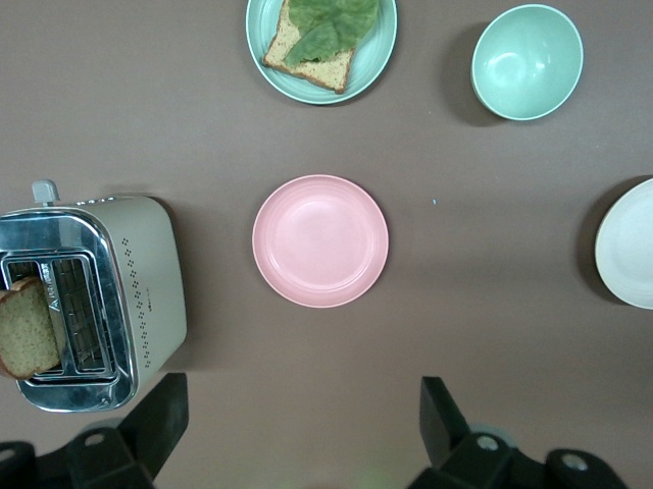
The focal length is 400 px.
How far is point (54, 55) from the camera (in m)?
0.558
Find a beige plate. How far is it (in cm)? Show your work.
Position in the image: (626, 245)
Endpoints: (623, 195), (623, 301)
Size in pixels = 301 - 195 = 106 px
Physical size ~ 15.1 cm
Depth = focal length * physical size / size in pixels = 400 * 15.1 / 106 = 57.0 cm
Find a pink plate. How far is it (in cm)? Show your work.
Position in the image: (319, 239)
Endpoints: (252, 241), (389, 241)
Size in pixels = 389 - 252 = 137 px
Physical size ~ 20.3 cm
Depth = focal length * physical size / size in pixels = 400 * 20.3 / 137 = 59.3 cm
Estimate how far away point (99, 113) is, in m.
0.572
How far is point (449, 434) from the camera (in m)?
0.115
